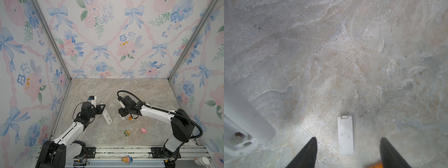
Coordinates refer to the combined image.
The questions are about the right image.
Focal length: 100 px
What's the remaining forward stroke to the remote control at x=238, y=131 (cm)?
1.4 cm
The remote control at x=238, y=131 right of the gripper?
No
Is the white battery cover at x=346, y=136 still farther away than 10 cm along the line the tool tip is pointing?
No
